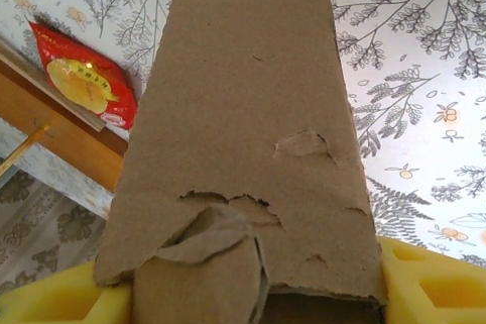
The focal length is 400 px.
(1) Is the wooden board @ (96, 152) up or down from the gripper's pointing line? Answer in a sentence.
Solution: To aim directly at the wooden board @ (96, 152), the end effector must shift, in its own frame, down.
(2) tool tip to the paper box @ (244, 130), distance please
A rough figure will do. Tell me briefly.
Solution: 32mm, roughly.
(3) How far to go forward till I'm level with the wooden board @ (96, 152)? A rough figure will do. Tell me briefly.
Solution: 300mm or so.
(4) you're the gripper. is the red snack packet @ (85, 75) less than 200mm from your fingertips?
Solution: Nope.
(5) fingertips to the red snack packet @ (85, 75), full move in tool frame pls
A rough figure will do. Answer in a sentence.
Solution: The gripper should go 144mm left, 42mm down and 243mm forward.
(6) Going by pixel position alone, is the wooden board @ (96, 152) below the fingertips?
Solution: Nope.
